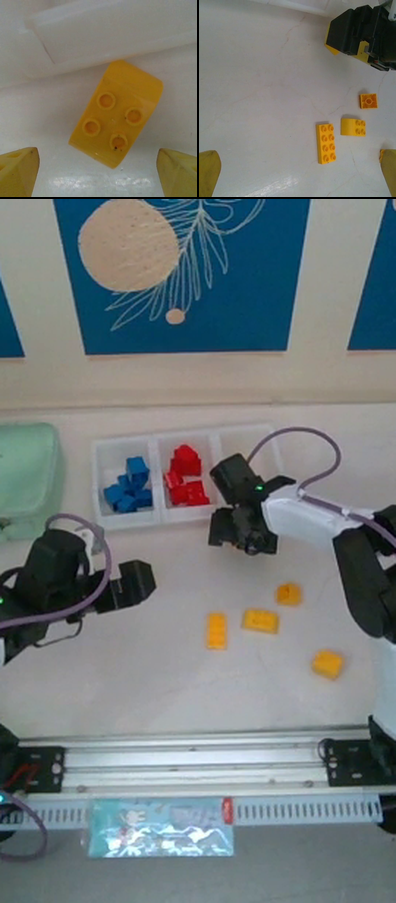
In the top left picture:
Which object has the greater depth, point (48, 76) or the white bin wall at (129, 37)?
Options: the white bin wall at (129, 37) | point (48, 76)
-> point (48, 76)
How far from the camera would you say the yellow brick at (115, 113) is?
Options: 16.8 centimeters | 8.5 centimeters
-> 8.5 centimeters
Is it point (147, 184) or point (193, 174) that's farther from the camera?
Options: point (193, 174) | point (147, 184)
-> point (147, 184)
how far apart the yellow brick at (115, 113) and the white bin wall at (129, 37)
Options: 7.8 centimeters | 3.9 centimeters
-> 3.9 centimeters
What depth would a depth sensor at the camera report for point (27, 106)?
Options: 5.2 centimeters | 11.0 centimeters
-> 11.0 centimeters
